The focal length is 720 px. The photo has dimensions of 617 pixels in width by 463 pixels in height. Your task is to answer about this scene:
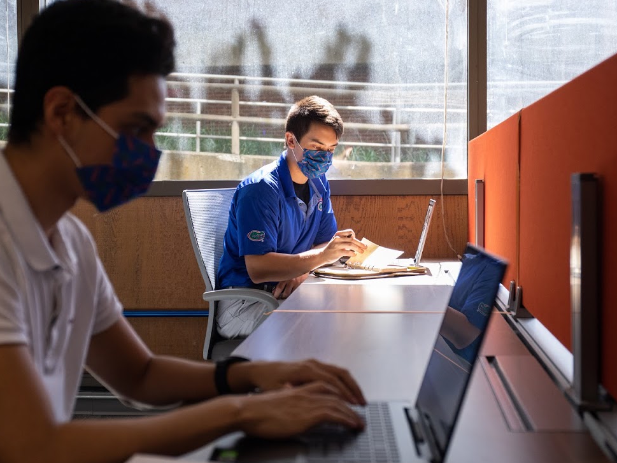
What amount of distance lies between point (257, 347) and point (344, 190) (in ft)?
6.39

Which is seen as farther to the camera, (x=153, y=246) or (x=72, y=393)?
(x=153, y=246)

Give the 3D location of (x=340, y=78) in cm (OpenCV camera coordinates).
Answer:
(15, -75, 355)

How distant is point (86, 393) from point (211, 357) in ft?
3.69

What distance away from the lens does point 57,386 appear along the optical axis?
1027mm

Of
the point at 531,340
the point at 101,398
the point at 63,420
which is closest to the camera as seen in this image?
the point at 63,420

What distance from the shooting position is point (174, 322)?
3.48 metres

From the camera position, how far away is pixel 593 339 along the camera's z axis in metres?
1.17

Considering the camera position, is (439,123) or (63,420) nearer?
(63,420)

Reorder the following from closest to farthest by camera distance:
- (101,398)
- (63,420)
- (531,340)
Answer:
(63,420), (531,340), (101,398)

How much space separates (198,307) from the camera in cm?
347

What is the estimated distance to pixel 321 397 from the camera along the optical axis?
0.95 m

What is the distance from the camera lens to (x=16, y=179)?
948 millimetres

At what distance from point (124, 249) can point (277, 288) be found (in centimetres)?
109

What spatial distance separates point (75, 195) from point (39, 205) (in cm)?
6

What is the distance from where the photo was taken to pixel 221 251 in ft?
9.52

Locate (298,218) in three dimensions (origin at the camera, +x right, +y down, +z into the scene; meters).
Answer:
(-0.04, -0.05, 3.00)

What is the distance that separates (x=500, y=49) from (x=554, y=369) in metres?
2.41

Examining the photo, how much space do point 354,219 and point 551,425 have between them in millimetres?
2391

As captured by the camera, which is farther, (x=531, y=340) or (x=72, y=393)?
(x=531, y=340)

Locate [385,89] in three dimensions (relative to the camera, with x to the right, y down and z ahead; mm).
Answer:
(373, -690, 3542)

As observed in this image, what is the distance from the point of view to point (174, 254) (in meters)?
3.48

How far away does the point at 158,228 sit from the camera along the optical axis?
348cm
